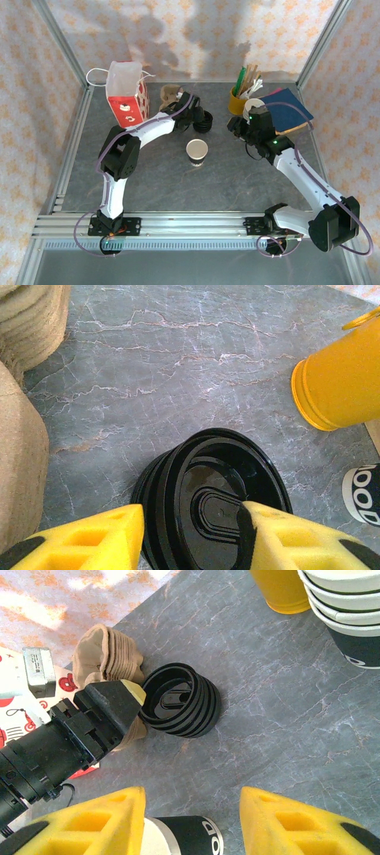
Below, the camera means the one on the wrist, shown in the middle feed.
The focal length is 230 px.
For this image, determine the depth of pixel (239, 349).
about 9.9 in
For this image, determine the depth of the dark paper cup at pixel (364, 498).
about 9.3 in
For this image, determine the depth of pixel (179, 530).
about 3.8 in
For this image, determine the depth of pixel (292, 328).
about 11.5 in
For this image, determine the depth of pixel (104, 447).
about 7.0 in
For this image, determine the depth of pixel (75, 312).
about 7.6 in
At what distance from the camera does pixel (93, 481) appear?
about 6.7 in
